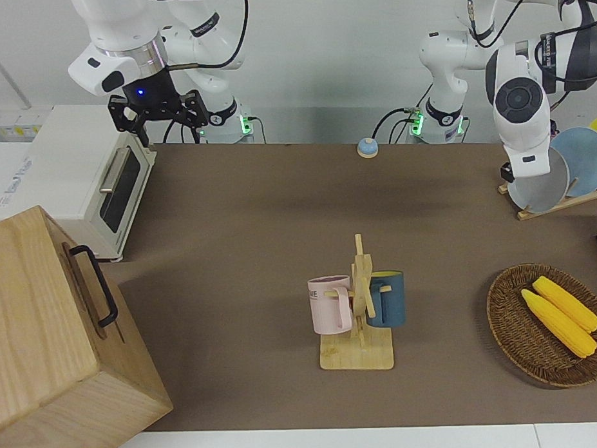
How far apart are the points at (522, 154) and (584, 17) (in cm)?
23.9
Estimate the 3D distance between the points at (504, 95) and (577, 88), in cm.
13.5
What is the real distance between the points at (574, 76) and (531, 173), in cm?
18.4
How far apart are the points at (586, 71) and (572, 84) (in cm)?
3.0
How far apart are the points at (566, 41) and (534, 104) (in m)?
0.124
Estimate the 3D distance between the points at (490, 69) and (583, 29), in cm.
14.6
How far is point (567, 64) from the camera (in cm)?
63.7
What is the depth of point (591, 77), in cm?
63.8
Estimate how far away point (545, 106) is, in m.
0.634
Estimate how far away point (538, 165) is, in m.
0.743
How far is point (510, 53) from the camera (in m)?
0.679
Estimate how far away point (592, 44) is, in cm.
61.9
